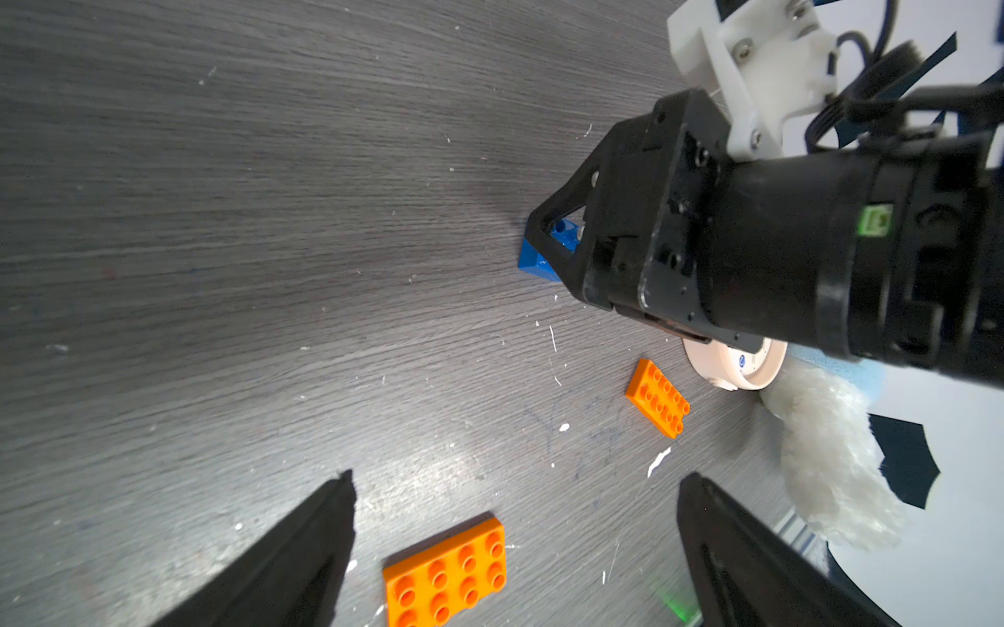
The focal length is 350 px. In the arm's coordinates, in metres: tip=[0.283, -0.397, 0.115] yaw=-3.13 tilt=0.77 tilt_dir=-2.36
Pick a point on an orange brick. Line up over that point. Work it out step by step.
Orange brick: at (653, 395)
Going straight down, the gripper lands at: (399, 418)
Gap right in the picture: about 0.191 m
Gap up in the picture: about -0.009 m, ignoring height (the point only appears above the landing spot because of the viewpoint)
Picture right, in the arm's axes = (cos(yaw), sin(yaw)) = (cos(-3.13), sin(-3.13)) = (-1.000, -0.012)
Picture up, in the arm's axes = (-sin(yaw), cos(yaw)) = (0.012, -1.000)
Move = gap right * picture right + gap up * picture up = 0.191 * (-1.000, -0.012) + (-0.009) * (0.012, -1.000) = (-0.191, 0.007) m
New position = tip + move = (0.283, -0.397) + (-0.191, 0.007) = (0.092, -0.390) m
Distance to move = sqrt((-0.191)^2 + 0.007^2) = 0.191 m
Lined up before moving (within 0.02 m)? 0.191 >= 0.02, so no
